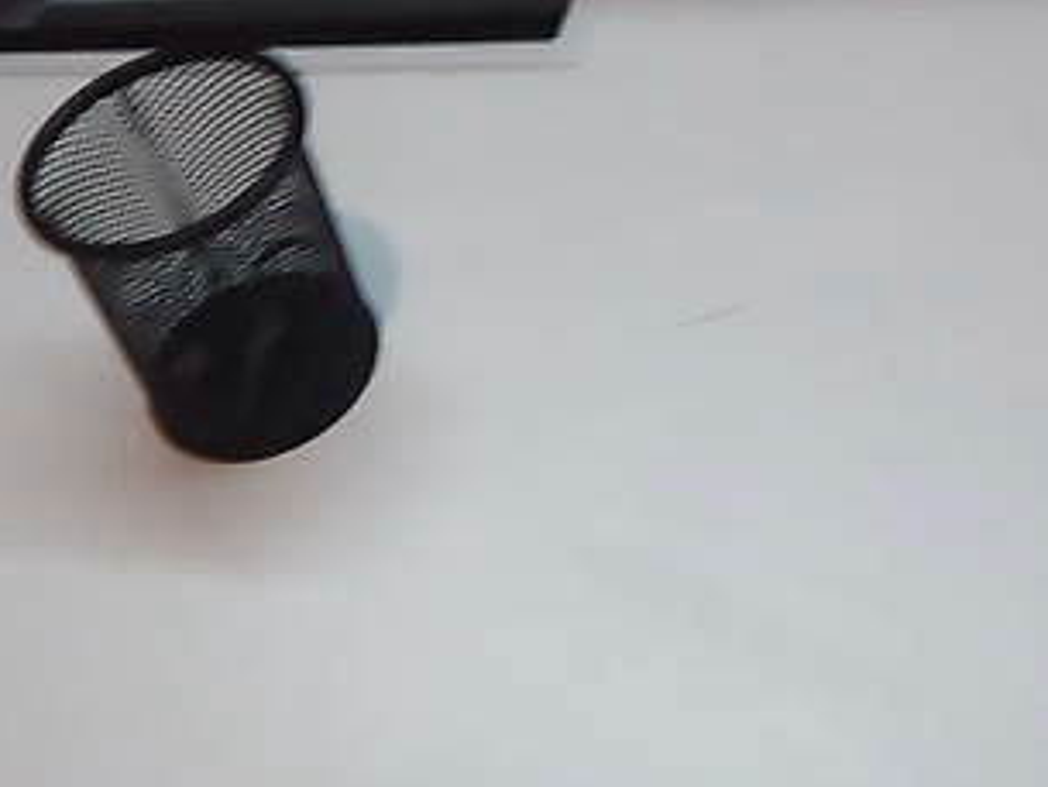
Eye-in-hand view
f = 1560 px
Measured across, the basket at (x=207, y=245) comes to 79 millimeters.
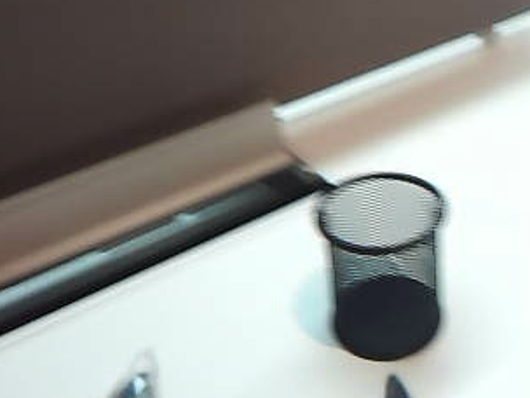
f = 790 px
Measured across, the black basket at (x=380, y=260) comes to 73 millimeters.
